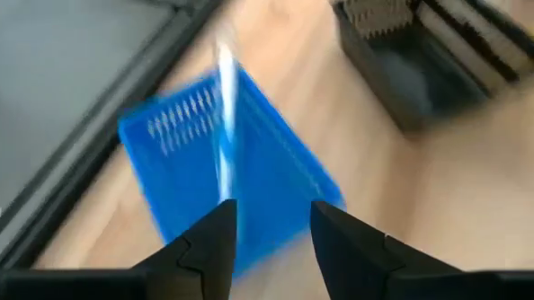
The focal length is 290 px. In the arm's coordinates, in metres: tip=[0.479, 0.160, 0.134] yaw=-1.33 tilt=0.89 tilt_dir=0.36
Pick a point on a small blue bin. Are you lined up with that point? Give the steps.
Small blue bin: pixel (165, 131)
Spot straight below the gripper: (287, 275)
Gap right in the image ~ -0.097 m
Gap up in the image ~ 0.115 m
Image right, in the arm's axes = (cos(yaw), sin(yaw)) = (cos(-1.33), sin(-1.33)) = (0.238, -0.971)
Image up, in the arm's axes = (-sin(yaw), cos(yaw)) = (0.971, 0.238)
Move = gap right * image right + gap up * image up = -0.097 * (0.238, -0.971) + 0.115 * (0.971, 0.238) = (0.089, 0.122) m
Target = tip + move = (0.479, 0.160) + (0.089, 0.122) = (0.568, 0.282) m
Distance to move = sqrt(0.089**2 + 0.122**2) = 0.151 m
Lined up (within 0.02 m)? 0.151 >= 0.02, so no
